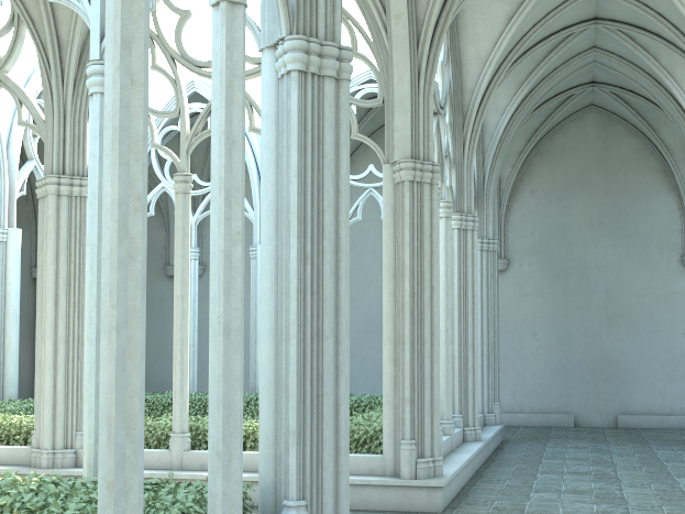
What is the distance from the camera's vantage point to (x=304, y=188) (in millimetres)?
6951

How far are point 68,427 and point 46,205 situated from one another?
2857 millimetres

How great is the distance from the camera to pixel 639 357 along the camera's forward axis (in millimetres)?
22975

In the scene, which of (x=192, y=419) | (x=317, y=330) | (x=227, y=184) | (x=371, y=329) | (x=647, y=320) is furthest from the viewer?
(x=371, y=329)

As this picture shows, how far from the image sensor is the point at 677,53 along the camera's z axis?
1632cm

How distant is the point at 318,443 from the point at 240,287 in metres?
1.82

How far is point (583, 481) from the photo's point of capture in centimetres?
1350

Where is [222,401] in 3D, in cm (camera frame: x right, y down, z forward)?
(-66, 80, 540)

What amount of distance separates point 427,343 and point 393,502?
1868 millimetres

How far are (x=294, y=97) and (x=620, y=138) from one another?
18.1 meters

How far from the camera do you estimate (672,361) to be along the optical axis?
22.8 metres

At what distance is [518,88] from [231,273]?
47.1 ft

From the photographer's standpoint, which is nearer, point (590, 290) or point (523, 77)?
point (523, 77)

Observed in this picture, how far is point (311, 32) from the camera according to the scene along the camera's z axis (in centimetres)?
716

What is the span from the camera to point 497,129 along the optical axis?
1921 cm

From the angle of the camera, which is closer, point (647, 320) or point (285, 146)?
point (285, 146)

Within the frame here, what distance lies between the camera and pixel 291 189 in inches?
272

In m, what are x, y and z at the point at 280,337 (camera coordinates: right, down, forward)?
(-0.44, 0.57, 6.95)

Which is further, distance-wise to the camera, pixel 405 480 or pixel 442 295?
pixel 442 295

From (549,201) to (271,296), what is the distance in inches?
698

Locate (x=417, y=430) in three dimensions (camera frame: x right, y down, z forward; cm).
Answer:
(87, 202, 1123)

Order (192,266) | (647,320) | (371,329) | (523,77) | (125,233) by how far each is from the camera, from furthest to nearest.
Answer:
1. (371,329)
2. (647,320)
3. (192,266)
4. (523,77)
5. (125,233)

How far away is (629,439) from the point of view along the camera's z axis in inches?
779
